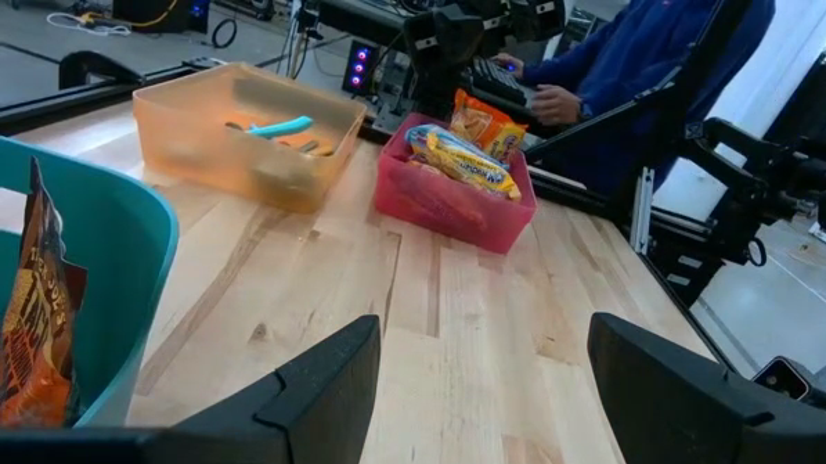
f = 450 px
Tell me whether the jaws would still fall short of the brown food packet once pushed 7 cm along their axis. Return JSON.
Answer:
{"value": false}
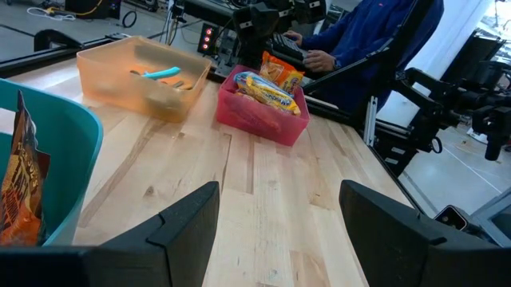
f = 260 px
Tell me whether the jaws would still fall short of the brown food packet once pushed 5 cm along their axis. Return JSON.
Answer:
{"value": false}
